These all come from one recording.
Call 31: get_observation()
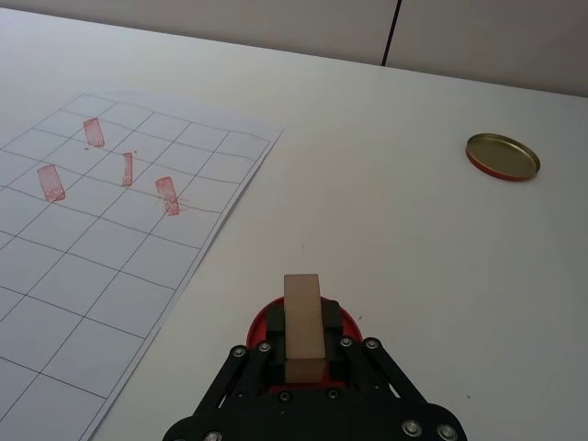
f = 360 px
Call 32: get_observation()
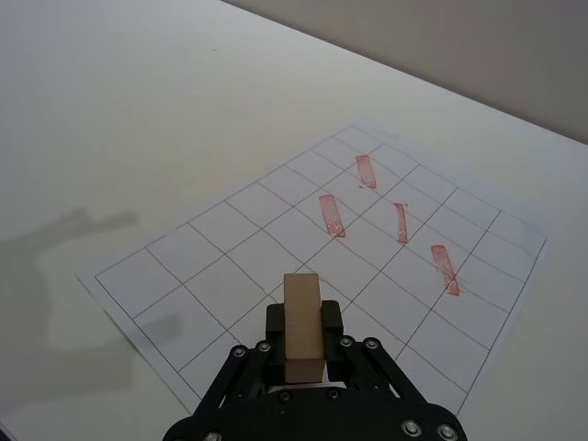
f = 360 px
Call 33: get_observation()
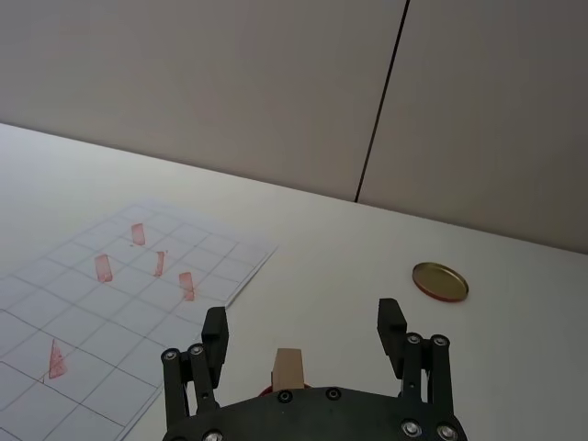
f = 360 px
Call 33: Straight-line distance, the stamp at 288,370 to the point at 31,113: 25.1in.
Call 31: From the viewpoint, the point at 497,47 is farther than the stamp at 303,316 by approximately 9.1in.
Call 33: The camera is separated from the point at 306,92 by 19.5in.
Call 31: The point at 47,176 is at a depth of 10.7in.
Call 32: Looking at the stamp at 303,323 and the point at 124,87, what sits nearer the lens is the stamp at 303,323.
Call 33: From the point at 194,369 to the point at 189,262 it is 9.9in.
